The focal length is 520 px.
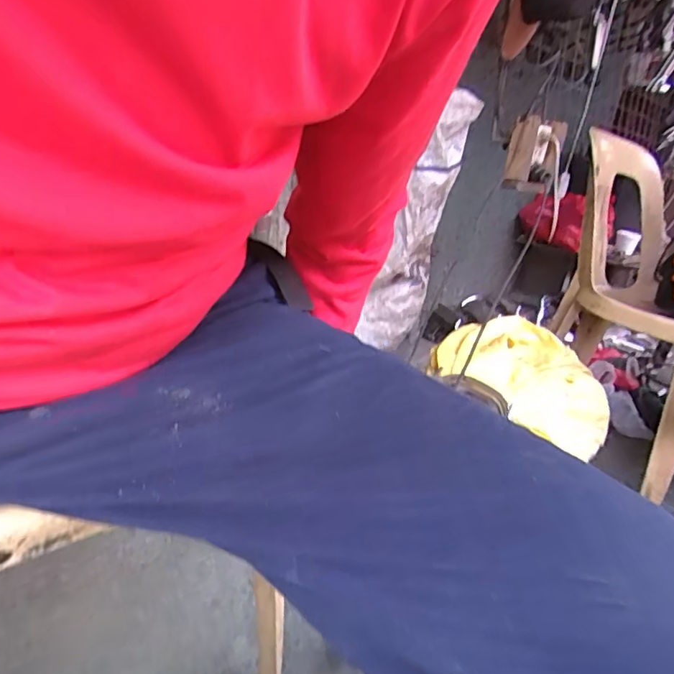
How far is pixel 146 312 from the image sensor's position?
10.90 inches

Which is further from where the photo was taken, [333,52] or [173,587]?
[173,587]

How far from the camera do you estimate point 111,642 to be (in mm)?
691

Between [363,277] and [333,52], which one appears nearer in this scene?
[333,52]

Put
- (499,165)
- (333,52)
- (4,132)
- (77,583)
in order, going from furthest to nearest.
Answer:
1. (499,165)
2. (77,583)
3. (333,52)
4. (4,132)

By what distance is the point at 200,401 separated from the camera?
0.303 m

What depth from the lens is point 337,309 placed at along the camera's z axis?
491mm

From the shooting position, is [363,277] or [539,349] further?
[539,349]

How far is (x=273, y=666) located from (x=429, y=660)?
0.419 m

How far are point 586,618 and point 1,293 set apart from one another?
11.04 inches

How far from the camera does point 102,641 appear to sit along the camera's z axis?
2.268ft

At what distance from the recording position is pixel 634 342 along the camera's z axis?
2.002 meters

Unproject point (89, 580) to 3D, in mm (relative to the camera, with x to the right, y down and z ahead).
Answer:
(-367, 362, 764)

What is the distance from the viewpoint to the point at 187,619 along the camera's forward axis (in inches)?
28.98

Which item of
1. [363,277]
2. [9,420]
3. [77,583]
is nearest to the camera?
[9,420]

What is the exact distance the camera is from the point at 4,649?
653 mm

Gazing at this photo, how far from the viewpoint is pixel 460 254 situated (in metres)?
1.875

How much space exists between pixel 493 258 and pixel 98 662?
176.8cm

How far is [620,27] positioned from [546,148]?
0.781 m

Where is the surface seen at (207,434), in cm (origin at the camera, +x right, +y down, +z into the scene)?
(-7.3, 5.4, 28.9)

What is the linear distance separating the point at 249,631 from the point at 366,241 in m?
0.590

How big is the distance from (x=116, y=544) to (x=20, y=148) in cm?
79.7

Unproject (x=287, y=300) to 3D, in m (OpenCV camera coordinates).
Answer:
(-0.039, -0.029, 0.411)
